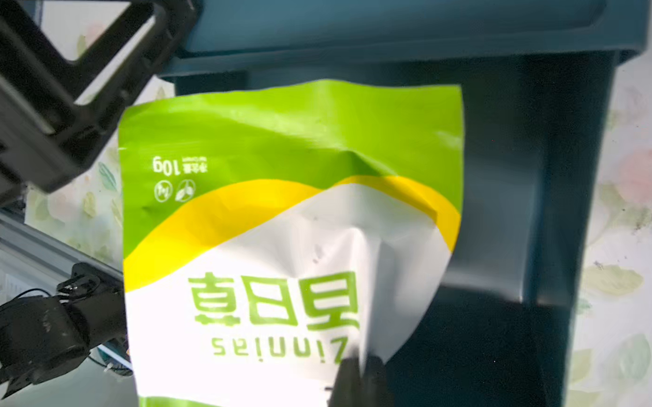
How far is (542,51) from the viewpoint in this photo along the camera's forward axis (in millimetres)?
93

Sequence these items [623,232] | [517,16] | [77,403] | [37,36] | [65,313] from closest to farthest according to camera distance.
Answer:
[517,16] < [37,36] < [623,232] < [65,313] < [77,403]

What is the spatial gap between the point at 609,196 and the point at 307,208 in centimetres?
31.4

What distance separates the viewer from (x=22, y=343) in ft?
1.208

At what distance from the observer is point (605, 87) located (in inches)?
3.87

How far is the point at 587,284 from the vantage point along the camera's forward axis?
0.283 metres

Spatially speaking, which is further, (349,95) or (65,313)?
(65,313)

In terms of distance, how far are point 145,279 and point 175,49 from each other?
0.290 feet

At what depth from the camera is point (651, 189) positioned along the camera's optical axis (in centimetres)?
25.6

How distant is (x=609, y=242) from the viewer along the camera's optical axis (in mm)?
272

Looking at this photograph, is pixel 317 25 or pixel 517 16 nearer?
pixel 517 16

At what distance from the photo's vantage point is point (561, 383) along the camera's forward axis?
4.80 inches

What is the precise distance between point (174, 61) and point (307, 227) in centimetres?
9.8

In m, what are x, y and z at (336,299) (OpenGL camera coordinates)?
(0.004, -0.027, -0.097)

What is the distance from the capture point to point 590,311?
28.5 cm

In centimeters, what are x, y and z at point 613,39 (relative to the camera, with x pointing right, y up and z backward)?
(8.7, 4.6, -8.6)

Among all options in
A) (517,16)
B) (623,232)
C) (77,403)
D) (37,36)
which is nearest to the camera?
(517,16)

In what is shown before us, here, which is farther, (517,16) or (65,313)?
(65,313)

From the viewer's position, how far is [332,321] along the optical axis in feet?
0.322

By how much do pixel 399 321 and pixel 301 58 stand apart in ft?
0.316

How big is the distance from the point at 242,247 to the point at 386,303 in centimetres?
4.8

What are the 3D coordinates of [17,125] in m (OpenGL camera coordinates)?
(-0.097, 0.023, -0.108)

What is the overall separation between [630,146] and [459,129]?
0.279 metres
